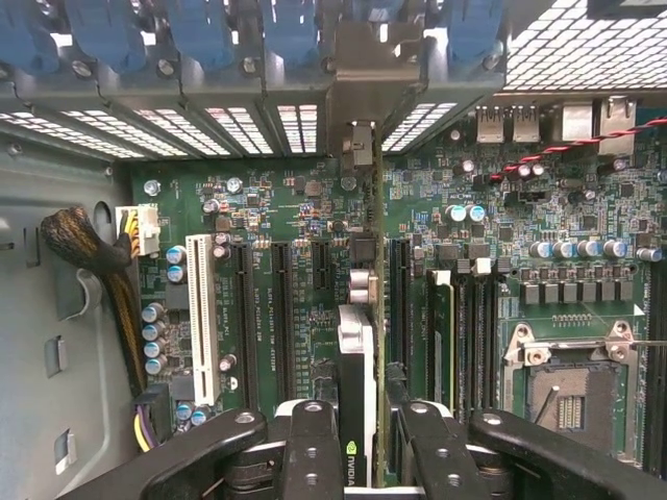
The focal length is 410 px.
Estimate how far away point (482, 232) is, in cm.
21.8
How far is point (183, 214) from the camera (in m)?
0.211
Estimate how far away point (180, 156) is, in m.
0.200
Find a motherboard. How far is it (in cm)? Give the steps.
Pixel: (513, 291)
Edge pixels: (139, 264), (653, 299)
Apparent size = sqrt((653 - 139)^2 + (299 - 264)^2) = 515 px
Real size ≈ 27.9 cm
Depth = focal length * real size / apparent size = 410 * 27.9 / 515 = 22.2 cm
